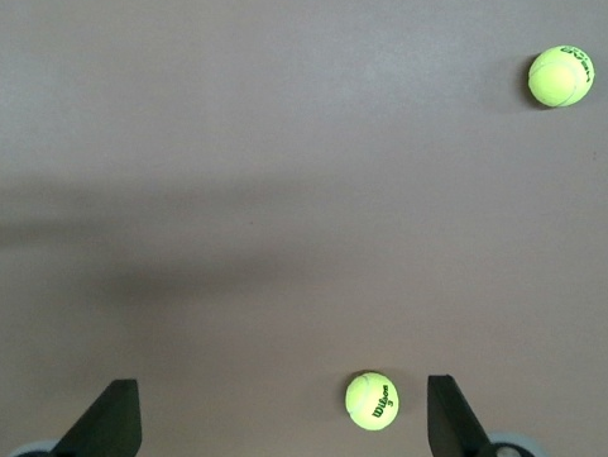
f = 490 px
Estimate the distance that separates the spot at x=28, y=180 and the spot at x=528, y=262.
a: 218.5cm
b: 401.1cm
c: 119.0cm
d: 64.8cm
Answer: d: 64.8cm
Based on this photo, what's the distance between the spot at x=381, y=82 and the spot at x=283, y=156?
a: 32.2cm
b: 14.7cm
Answer: b: 14.7cm
Estimate depth: the spot at x=381, y=82.
a: 7.9cm
b: 29.7cm
c: 15.3cm
d: 57.6cm
Answer: d: 57.6cm
Looking at this photo, what's the depth of the spot at x=283, y=156?
a: 40.5cm
b: 27.2cm
c: 60.3cm
d: 18.3cm
Answer: c: 60.3cm
Estimate the true distance between the spot at x=156, y=120 and the spot at x=68, y=141.
a: 11.4cm
b: 7.8cm
Answer: a: 11.4cm
From the camera, how far is the spot at x=344, y=108?
a: 89.3cm
b: 136.2cm
c: 207.8cm
d: 58.5cm
Answer: d: 58.5cm
Tell me the distance between the camera and the spot at x=28, y=180.
a: 34.2cm
b: 62.5cm
Answer: b: 62.5cm
